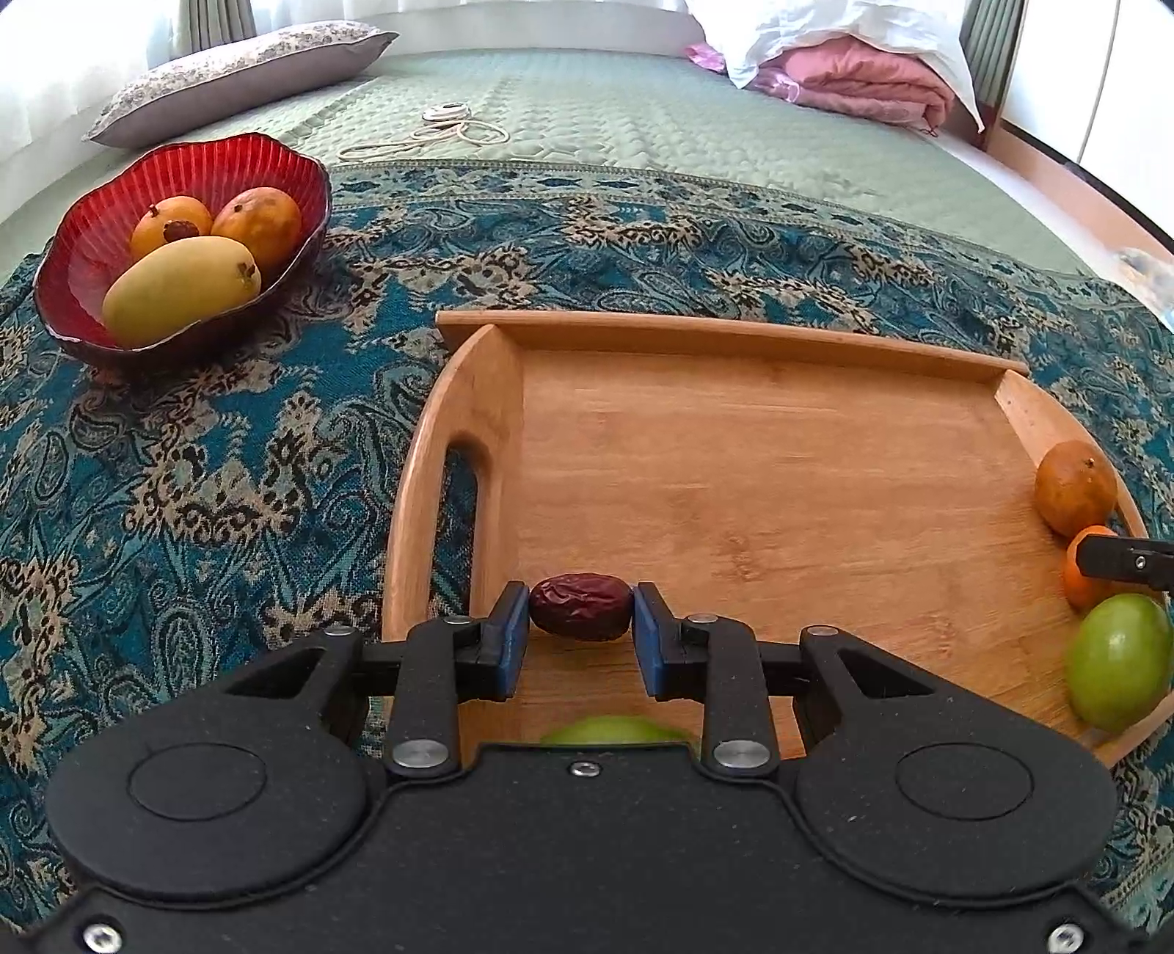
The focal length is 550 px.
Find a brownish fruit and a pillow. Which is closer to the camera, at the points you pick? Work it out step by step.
Brownish fruit: at (572, 604), depth ≈ 13.6 cm
Pillow: at (185, 94), depth ≈ 65.8 cm
Depths: 13.6 < 65.8
Closer: brownish fruit
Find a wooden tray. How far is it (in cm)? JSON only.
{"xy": [789, 478], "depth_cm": 22.3}
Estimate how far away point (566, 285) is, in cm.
31.3
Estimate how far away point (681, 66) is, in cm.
108.9
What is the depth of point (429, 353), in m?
0.261
